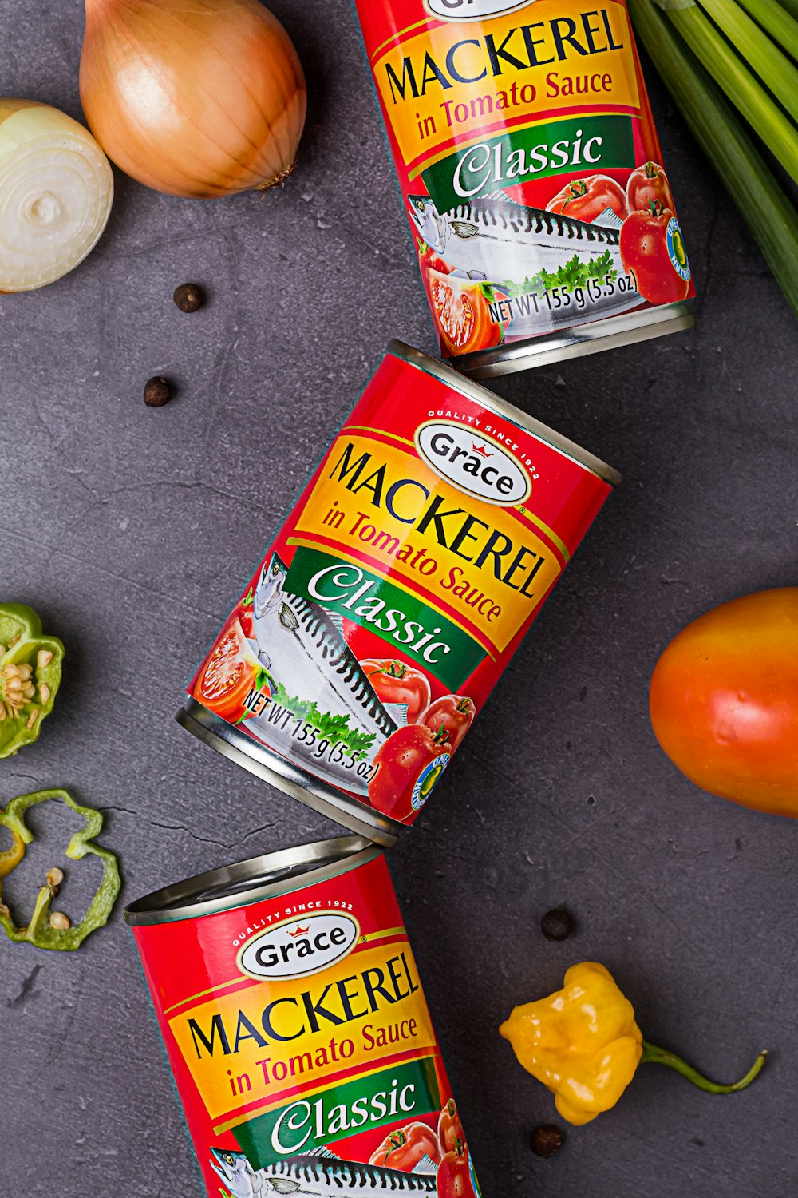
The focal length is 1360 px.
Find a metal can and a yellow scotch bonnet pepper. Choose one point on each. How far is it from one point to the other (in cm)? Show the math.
Metal can: at (394, 593), depth ≈ 25.4 cm
Yellow scotch bonnet pepper: at (592, 1045), depth ≈ 29.5 cm
Difference across the image ≈ 10.7 cm
Depth difference = 29.5 - 25.4 = 4.1 cm
Total distance = sqrt(difference across the image^2 + depth difference^2) = sqrt(10.7^2 + 4.1^2) = 11.5 cm
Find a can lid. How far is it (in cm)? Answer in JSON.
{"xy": [251, 879], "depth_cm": 29.1}
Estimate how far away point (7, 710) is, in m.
0.31
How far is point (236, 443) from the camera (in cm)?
32.3
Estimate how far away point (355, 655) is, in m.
0.26
